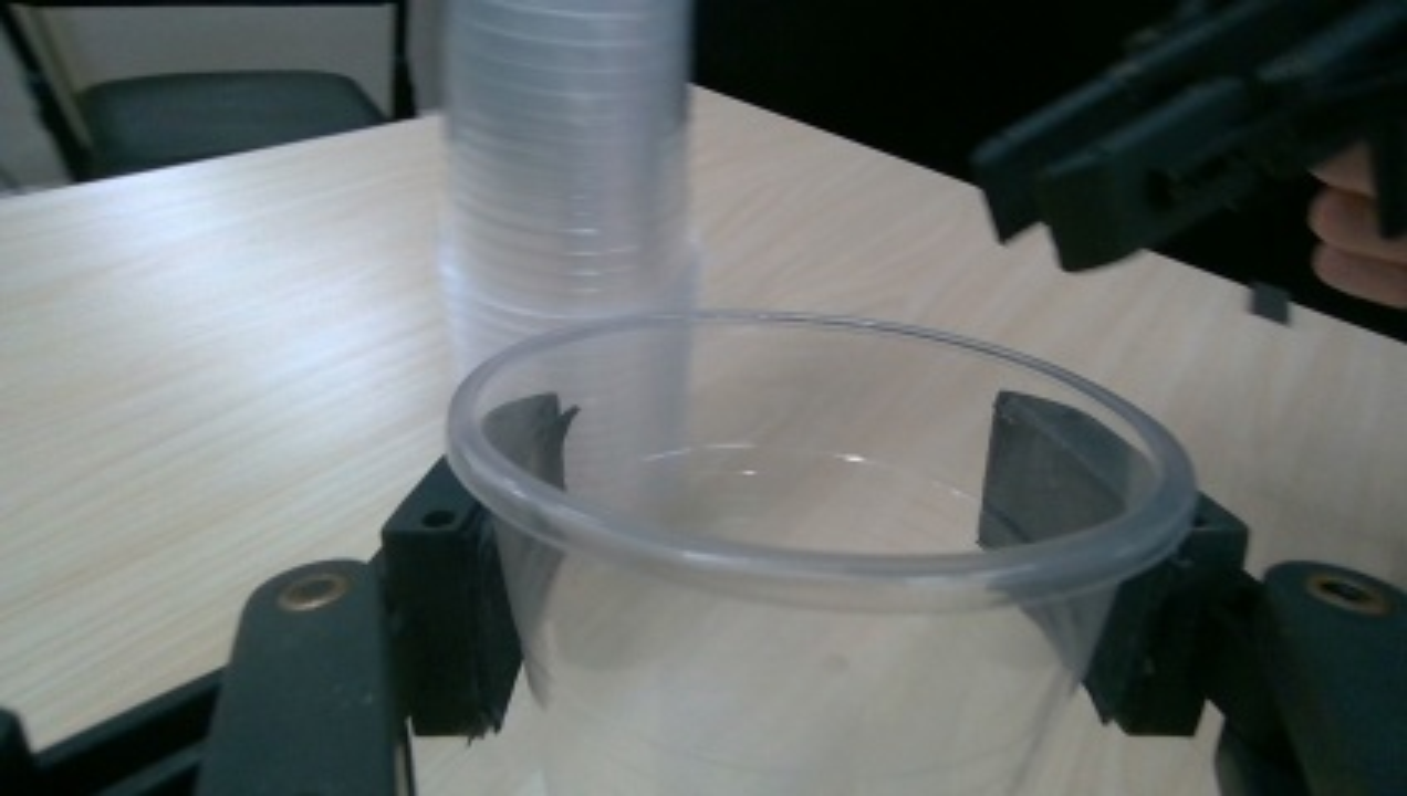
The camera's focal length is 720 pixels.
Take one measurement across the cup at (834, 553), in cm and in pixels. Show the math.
Real span ≈ 6.3 cm
Edges: (502, 553), (1169, 553)
Span in pixels = 1169 - 502 = 667 px
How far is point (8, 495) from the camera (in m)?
0.225
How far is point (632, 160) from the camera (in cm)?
16.2
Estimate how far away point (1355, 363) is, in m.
0.384
